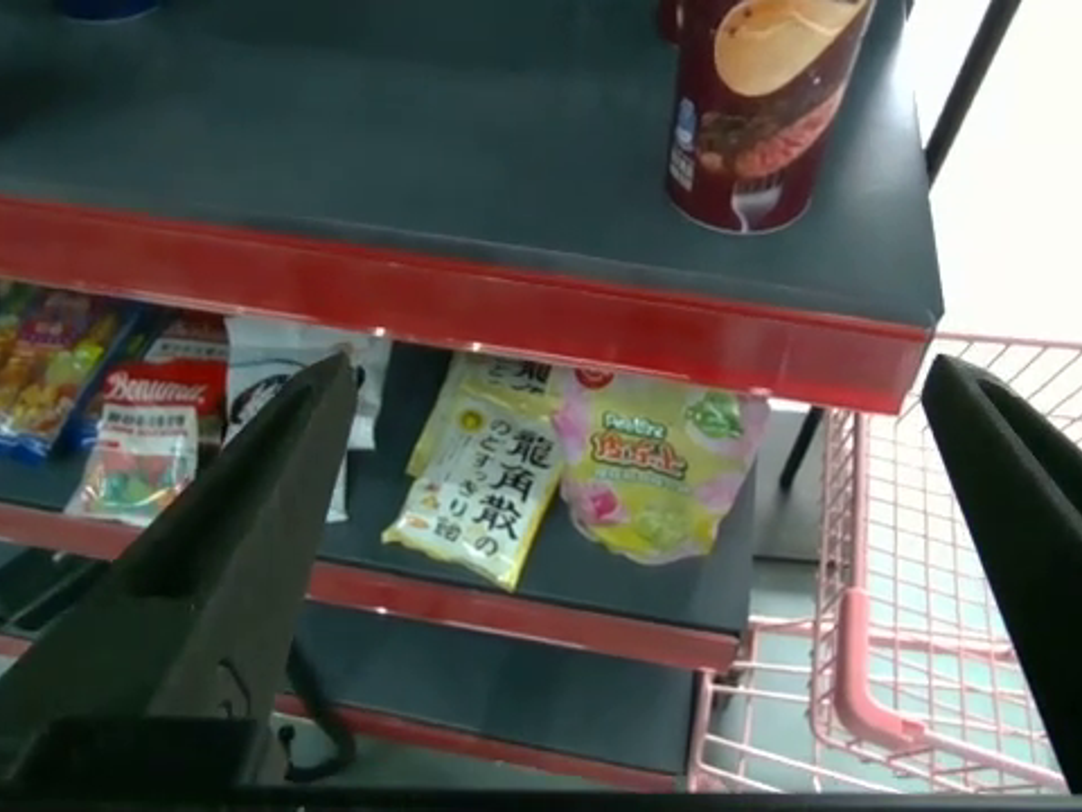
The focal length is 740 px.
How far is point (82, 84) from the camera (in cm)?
37.9
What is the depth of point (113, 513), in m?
0.693
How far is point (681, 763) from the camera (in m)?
0.945
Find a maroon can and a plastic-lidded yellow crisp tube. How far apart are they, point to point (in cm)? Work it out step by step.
Maroon can: at (769, 48), depth ≈ 24.8 cm
Plastic-lidded yellow crisp tube: at (483, 488), depth ≈ 68.6 cm
Offset in the image plane ≈ 24.9 cm
Depth offset = 68.6 - 24.8 = 43.8 cm
Total distance = sqrt(offset in the image plane^2 + depth offset^2) = sqrt(24.9^2 + 43.8^2) = 50.4 cm
